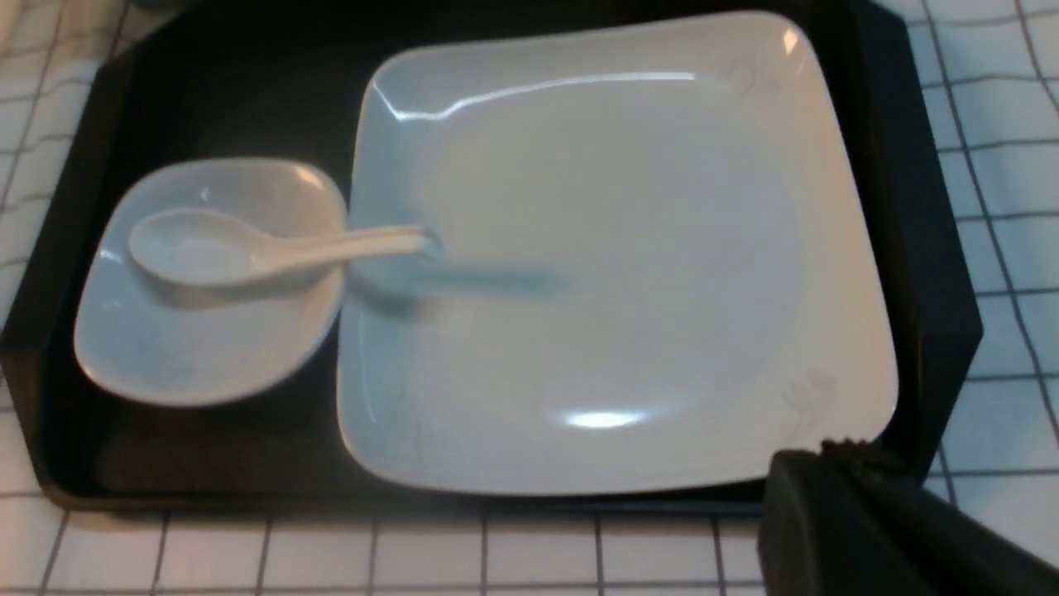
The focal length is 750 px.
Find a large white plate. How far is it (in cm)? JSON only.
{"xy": [638, 340], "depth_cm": 35.2}
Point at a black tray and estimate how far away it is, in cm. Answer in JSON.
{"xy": [241, 85], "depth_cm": 45.4}
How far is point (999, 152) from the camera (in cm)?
38.2
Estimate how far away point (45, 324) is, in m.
0.358
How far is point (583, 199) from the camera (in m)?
0.391
